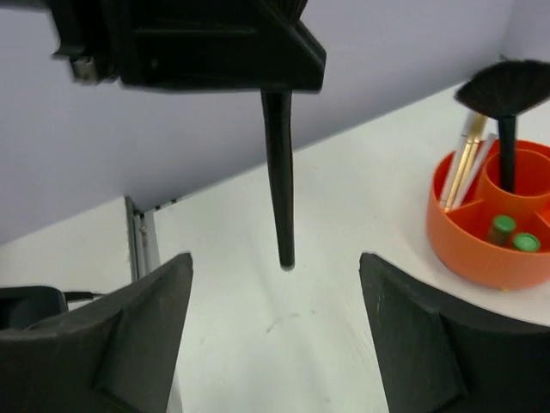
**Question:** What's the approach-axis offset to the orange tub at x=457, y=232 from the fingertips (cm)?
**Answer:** 11.1

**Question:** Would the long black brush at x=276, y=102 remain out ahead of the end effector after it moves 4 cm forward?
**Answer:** yes

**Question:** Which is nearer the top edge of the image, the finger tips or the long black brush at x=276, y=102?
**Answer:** the long black brush at x=276, y=102

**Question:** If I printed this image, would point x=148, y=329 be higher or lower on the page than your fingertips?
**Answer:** lower

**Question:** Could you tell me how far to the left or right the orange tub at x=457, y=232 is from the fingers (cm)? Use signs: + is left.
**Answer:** -17.1

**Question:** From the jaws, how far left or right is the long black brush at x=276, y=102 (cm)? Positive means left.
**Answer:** -0.1

